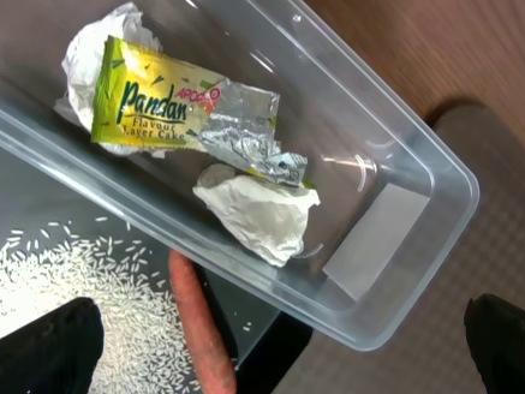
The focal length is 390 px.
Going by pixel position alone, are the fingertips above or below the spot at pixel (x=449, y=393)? above
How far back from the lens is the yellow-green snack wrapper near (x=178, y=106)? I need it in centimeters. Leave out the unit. 23.4
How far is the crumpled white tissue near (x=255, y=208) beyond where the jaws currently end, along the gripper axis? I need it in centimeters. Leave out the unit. 15.6
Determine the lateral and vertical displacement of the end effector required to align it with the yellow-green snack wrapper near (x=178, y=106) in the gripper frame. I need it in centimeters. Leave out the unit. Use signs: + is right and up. (-6.1, +0.8)
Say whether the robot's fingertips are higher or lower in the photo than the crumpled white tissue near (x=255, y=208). lower
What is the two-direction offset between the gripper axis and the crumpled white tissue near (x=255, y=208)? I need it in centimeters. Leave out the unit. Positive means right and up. (-1.7, -6.1)
